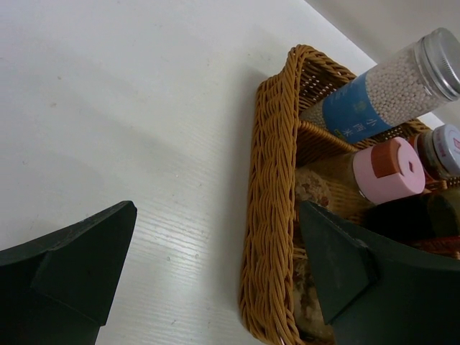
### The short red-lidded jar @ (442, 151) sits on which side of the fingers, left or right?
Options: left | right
right

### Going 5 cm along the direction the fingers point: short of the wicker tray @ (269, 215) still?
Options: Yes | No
No

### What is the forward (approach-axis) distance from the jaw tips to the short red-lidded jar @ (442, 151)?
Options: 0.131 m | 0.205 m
0.131 m

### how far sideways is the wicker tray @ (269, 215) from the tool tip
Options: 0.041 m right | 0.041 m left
0.041 m right

